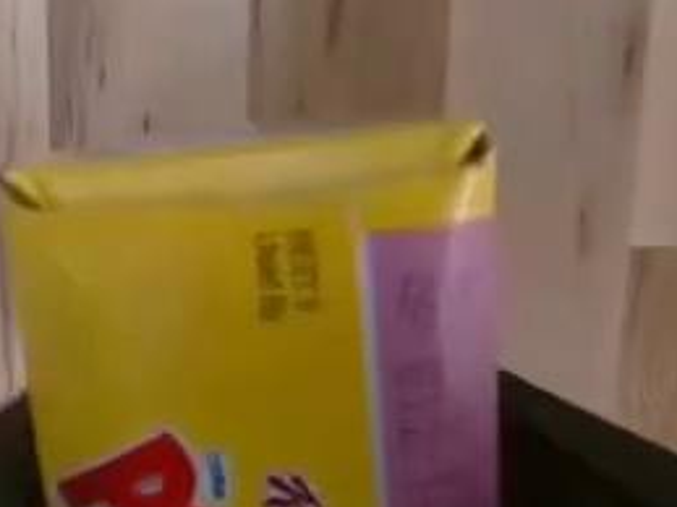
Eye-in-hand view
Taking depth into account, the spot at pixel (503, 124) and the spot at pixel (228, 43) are 6.4 centimetres apart.
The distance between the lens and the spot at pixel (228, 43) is 18.6 centimetres.
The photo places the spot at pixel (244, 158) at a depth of 7.1 centimetres.
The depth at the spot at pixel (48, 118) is 18.2 centimetres.
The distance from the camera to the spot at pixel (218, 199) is 6.9 centimetres.
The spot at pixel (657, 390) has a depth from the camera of 21.3 centimetres.
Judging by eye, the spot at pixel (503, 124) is 19.8 centimetres from the camera.
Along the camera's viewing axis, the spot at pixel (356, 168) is 7.1 centimetres out.
